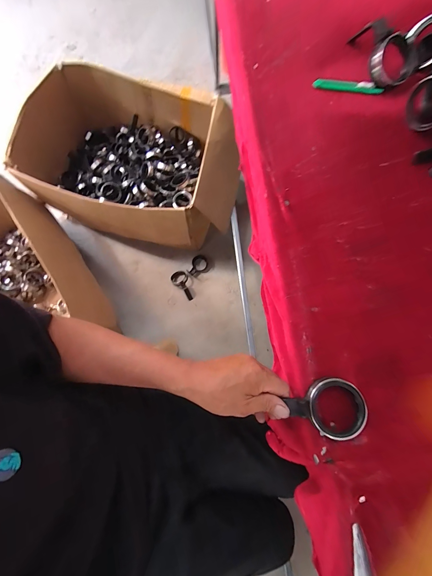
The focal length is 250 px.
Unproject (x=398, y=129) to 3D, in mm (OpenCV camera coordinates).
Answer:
(302, -262, 420)

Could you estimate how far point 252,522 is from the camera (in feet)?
1.660

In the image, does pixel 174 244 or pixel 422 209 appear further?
pixel 174 244

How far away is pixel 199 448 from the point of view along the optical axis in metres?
0.437

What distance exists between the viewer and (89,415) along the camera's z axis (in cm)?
34.6

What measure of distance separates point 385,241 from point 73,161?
1289 mm

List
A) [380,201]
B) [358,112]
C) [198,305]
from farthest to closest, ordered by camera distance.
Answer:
[198,305] → [358,112] → [380,201]

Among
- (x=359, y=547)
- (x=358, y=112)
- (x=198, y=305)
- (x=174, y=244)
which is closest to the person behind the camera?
(x=359, y=547)

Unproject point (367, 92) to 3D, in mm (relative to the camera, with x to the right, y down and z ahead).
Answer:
(268, -344, 447)

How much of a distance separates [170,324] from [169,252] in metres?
0.316

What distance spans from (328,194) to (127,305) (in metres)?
0.892

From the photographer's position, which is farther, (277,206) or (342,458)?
(277,206)

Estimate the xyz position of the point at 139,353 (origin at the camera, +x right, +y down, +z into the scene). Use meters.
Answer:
(-0.105, 0.090, 0.348)

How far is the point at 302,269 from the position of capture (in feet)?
1.261

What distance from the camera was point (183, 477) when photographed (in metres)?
0.432

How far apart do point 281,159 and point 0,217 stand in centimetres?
107.2

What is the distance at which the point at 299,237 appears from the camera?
1.290 ft

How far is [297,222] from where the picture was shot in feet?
1.309

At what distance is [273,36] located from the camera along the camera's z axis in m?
0.478

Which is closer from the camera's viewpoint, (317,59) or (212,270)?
(317,59)

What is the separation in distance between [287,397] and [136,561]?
0.893 ft

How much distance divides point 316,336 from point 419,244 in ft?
0.711

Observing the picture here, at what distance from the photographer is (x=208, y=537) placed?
0.448 m
